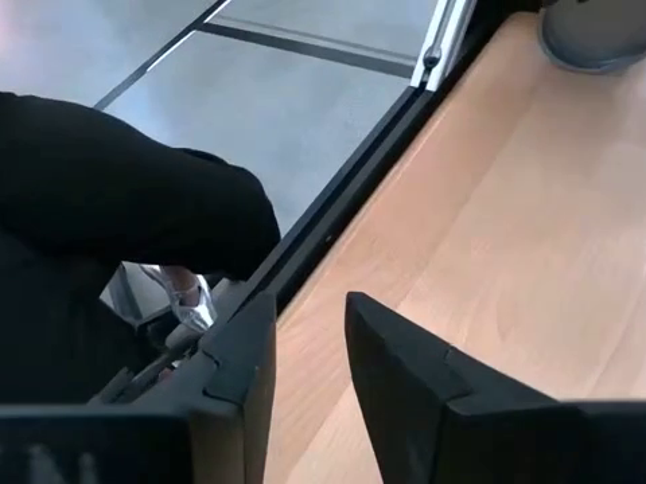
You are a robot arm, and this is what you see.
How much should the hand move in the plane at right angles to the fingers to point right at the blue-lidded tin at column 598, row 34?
190 millimetres right, 84 millimetres up
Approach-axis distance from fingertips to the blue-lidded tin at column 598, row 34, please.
199 millimetres
